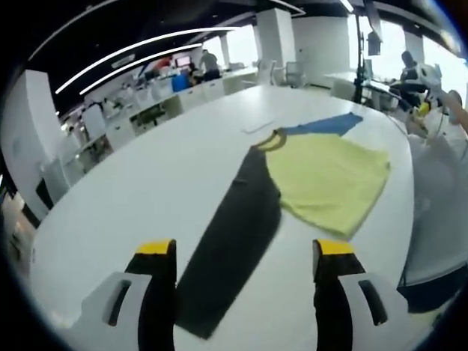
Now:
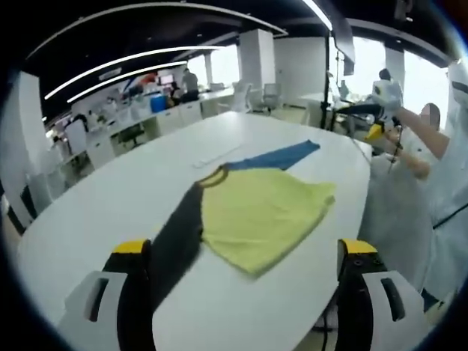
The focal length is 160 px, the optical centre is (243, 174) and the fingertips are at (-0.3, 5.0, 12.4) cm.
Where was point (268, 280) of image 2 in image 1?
[360, 239]
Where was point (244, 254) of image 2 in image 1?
[332, 215]
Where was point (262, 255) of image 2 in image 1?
[348, 216]
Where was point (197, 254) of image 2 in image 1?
[279, 221]
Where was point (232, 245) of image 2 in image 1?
[315, 208]
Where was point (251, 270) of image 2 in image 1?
[346, 231]
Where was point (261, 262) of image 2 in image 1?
[351, 223]
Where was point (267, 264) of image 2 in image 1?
[356, 225]
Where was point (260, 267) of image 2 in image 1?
[351, 228]
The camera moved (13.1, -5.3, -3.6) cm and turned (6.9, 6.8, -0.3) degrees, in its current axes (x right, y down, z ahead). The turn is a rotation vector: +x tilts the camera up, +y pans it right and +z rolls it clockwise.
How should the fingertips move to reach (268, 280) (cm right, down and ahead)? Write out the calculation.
Same point in image 1: (360, 239)
Lens distortion: too large to triangulate
Estimated depth ≈ 25.0 cm
Right of the camera ≈ 4.7 cm
Down from the camera ≈ 19.9 cm
Offset = (right, down, depth) - fingertips = (4.7, 19.9, 25.0) - (-0.3, 5.0, 12.4) = (5.0, 14.9, 12.6) cm
Would closing now pinch that exact spot? no
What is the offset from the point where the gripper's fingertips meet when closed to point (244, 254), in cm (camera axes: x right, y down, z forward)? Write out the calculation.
Same point in image 1: (332, 215)
Lens distortion: too large to triangulate
Estimated depth ≈ 29.7 cm
Right of the camera ≈ 0.2 cm
Down from the camera ≈ 16.2 cm
Offset = (right, down, depth) - fingertips = (0.2, 16.2, 29.7) - (-0.3, 5.0, 12.4) = (0.5, 11.2, 17.3) cm
Would closing now pinch that exact spot? no
